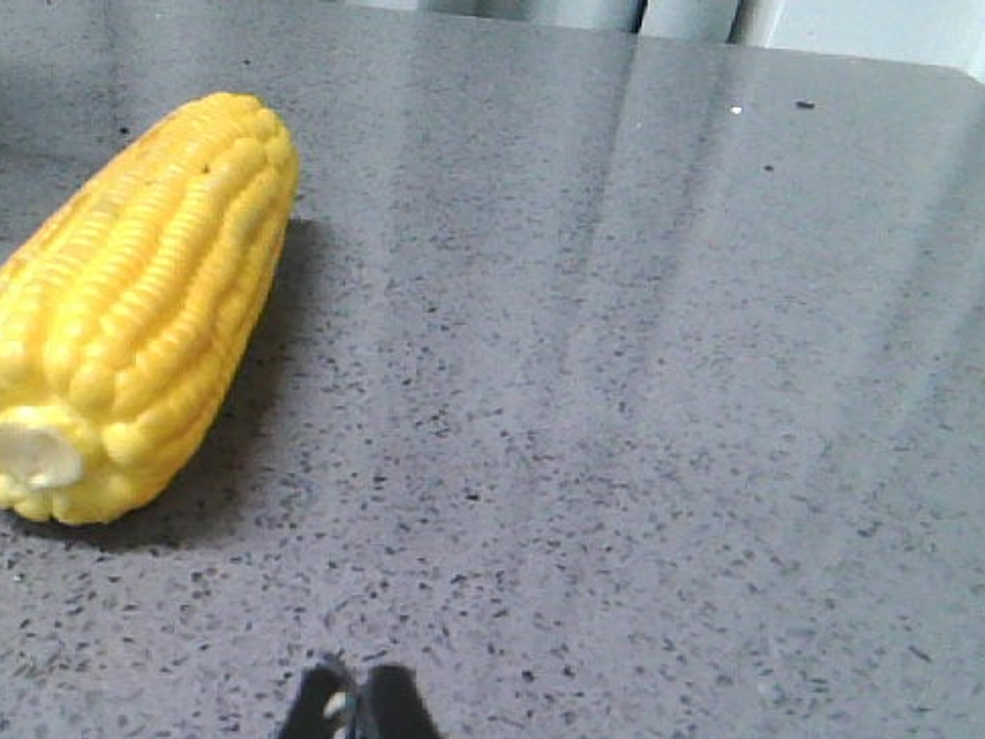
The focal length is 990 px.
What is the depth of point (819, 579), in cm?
20.6
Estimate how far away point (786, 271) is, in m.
0.33
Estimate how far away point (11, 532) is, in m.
0.19
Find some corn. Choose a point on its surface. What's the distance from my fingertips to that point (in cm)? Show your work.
Where the fingertips would meet: at (365, 736), depth ≈ 11.7 cm
Corn: at (118, 305), depth ≈ 18.0 cm
Forward = object depth − fingertip depth = 18.0 − 11.7 = 6.3 cm
Right of the fingertips ≈ -4.4 cm
Down from the fingertips ≈ -6.1 cm
Total distance = √(forward² + right² + down²) = √(6.3² + (-4.4)² + (-6.1)²) = 9.8 cm
